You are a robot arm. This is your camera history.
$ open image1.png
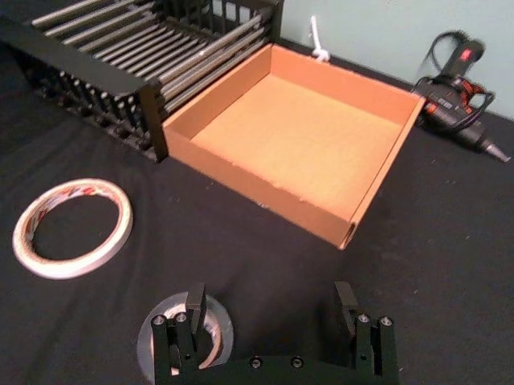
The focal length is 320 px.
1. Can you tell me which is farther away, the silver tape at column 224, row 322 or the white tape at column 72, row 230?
The white tape
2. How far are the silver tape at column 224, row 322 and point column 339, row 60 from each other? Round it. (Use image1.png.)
Around 16 inches
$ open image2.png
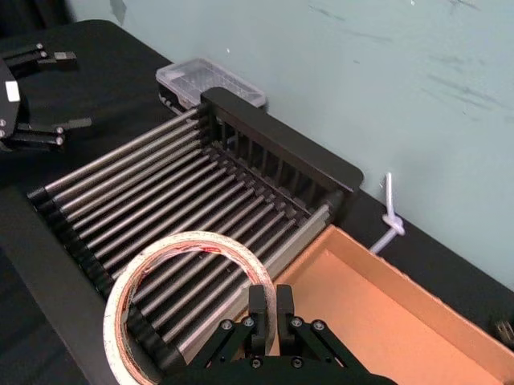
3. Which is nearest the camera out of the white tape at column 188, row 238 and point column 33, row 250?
The white tape at column 188, row 238
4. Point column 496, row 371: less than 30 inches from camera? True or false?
True
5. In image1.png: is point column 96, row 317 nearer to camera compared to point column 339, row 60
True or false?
True
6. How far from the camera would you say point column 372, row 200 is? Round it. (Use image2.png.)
Around 16 inches
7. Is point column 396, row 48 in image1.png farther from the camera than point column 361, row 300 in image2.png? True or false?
True
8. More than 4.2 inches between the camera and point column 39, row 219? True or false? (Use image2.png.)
True
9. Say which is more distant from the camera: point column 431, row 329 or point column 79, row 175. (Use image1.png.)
Point column 79, row 175
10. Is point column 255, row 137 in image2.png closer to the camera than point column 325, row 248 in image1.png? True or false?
False
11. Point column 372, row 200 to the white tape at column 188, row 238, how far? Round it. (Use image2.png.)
Around 11 inches
